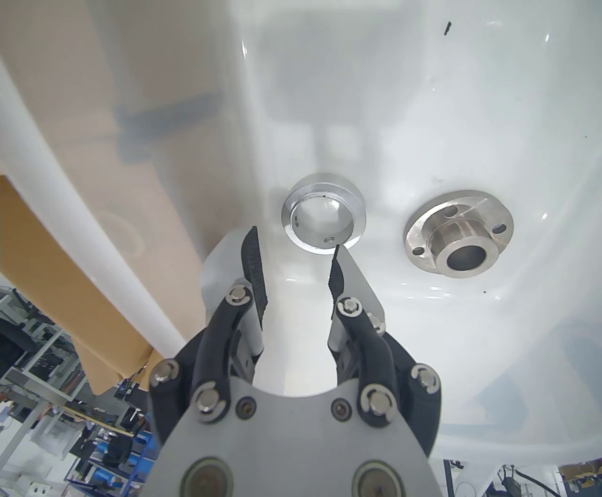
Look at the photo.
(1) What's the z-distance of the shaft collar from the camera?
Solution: ~4.9 inches
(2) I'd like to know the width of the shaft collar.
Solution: ~1.9 inches
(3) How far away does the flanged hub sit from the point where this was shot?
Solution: ~5.1 inches
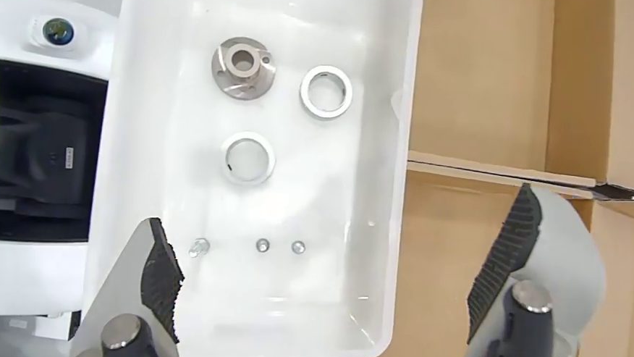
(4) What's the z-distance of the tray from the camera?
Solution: ~10.4 inches
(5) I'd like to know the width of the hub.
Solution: ~2.1 inches
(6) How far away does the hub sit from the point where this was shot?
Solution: ~12.2 inches
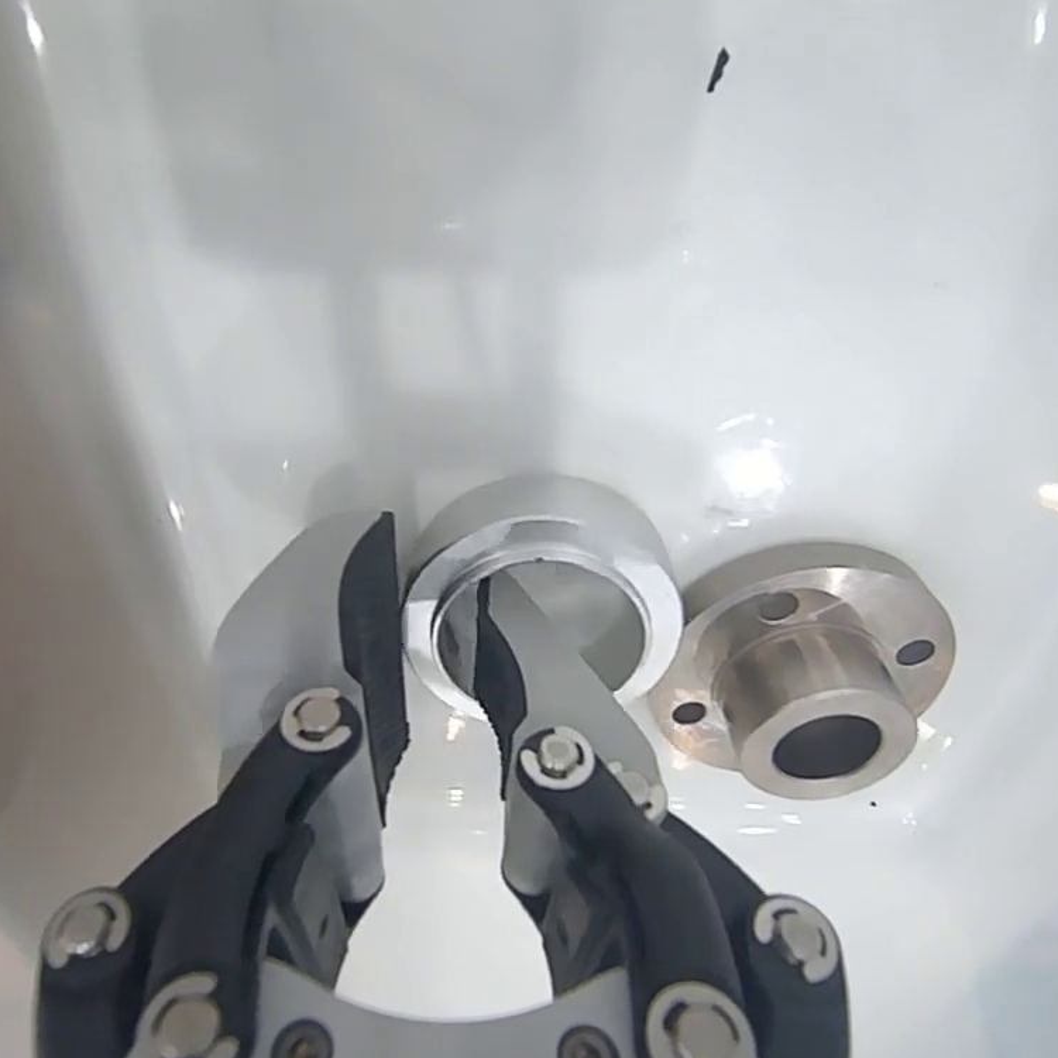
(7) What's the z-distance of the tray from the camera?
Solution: ~3.3 inches
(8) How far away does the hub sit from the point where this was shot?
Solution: ~4.3 inches
